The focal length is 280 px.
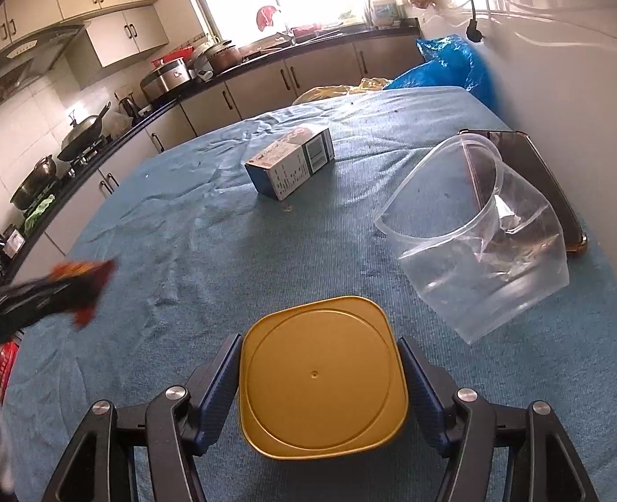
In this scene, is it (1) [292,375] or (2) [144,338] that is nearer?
(1) [292,375]

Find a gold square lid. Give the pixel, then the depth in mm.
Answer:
(322, 376), 90 mm

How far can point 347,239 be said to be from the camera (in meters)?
0.179

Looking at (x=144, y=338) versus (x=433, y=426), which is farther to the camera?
(x=144, y=338)

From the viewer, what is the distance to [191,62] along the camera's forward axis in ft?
4.813

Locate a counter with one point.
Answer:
[114, 137]

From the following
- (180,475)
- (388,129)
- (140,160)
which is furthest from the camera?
(140,160)

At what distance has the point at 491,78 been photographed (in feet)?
1.373

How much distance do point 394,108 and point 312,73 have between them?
115.5 cm

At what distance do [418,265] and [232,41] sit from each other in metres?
2.043

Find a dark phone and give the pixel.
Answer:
(543, 182)

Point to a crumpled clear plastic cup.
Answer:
[476,238]

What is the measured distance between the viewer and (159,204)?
1.082 ft

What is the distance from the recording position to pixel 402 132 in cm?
26.6

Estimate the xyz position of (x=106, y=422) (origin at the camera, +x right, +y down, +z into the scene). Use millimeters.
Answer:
(-60, 49, 52)

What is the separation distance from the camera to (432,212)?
174mm

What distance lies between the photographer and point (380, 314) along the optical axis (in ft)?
0.336

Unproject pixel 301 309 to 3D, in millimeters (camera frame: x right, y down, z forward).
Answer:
(-3, 24, 113)

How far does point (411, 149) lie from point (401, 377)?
0.716ft

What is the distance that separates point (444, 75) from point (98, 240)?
771 millimetres

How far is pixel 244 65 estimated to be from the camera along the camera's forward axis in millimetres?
1236
